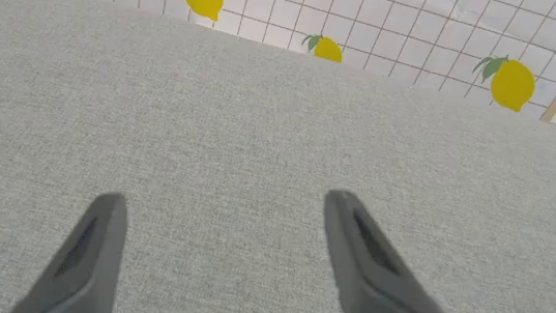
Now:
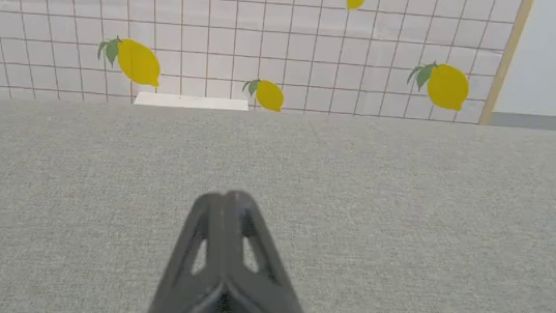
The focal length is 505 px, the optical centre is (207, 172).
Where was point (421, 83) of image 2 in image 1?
[487, 75]
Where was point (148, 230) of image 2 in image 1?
[240, 159]
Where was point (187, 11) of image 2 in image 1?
out of view
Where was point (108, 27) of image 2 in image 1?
out of view
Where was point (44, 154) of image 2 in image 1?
[128, 59]
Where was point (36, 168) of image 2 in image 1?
[121, 71]
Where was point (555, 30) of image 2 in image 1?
out of view
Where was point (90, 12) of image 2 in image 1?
out of view
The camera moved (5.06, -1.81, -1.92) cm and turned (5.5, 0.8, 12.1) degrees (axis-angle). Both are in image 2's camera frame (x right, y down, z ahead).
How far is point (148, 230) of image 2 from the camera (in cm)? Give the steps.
Match in image 1: (240, 159)
Lens distortion: small
Corrected for the turn = (240, 159) rotated by (-5.5, -0.8, -12.1) degrees = (235, 201)
Shift in x = 235 - 148 = 87 px
Pixels from centre = 235 - 207 = 28 px
Depth = (focal length * move right - pixels from centre * move ahead) / shift = (505 * 5.06 - 28 * (-1.92)) / 87 = (2555.3 - (-53.76)) / 87 = 2609.06 / 87 = 30.0 cm
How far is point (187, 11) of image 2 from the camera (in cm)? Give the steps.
Match in image 1: out of view, so can't triangulate
Depth by eye ≈ 89.2 cm
